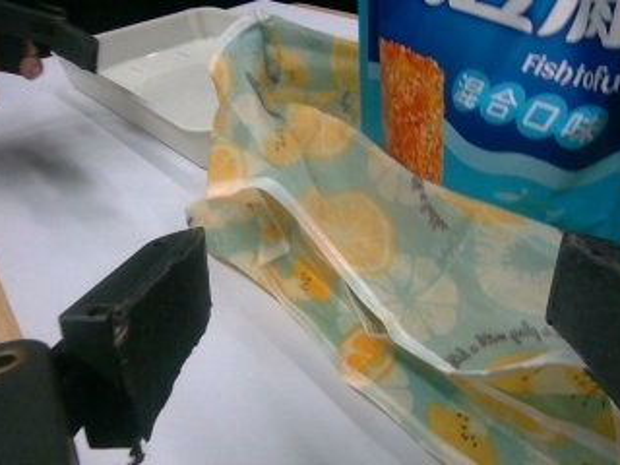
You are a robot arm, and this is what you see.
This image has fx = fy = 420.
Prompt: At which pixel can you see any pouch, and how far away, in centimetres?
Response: (392, 262), 18.2cm

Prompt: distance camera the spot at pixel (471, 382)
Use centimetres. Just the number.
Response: 13.7

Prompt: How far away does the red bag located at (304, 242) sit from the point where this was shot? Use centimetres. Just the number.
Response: not found

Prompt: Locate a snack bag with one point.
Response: (518, 95)

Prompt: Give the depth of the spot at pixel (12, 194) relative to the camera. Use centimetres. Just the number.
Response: 33.0

